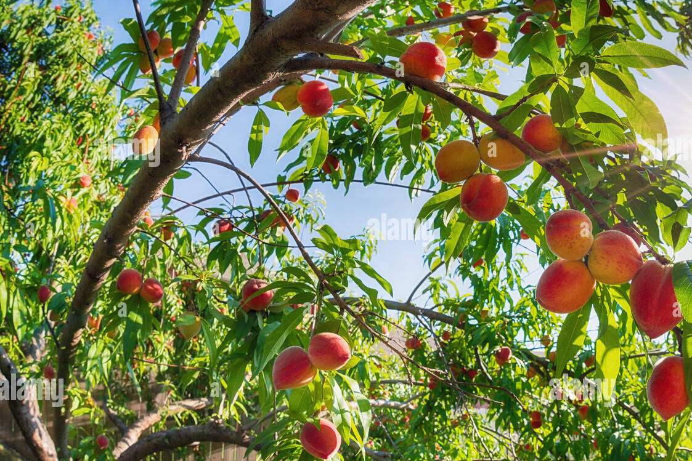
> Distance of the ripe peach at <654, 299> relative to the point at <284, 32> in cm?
57.1 cm
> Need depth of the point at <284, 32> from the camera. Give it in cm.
81.1 cm
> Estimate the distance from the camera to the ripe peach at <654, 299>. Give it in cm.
61.6 cm
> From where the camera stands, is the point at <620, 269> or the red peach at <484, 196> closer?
The point at <620, 269>
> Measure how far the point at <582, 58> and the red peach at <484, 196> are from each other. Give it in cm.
20.4 cm
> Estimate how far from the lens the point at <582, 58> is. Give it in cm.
65.9 cm
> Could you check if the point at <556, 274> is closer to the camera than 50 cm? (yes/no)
No
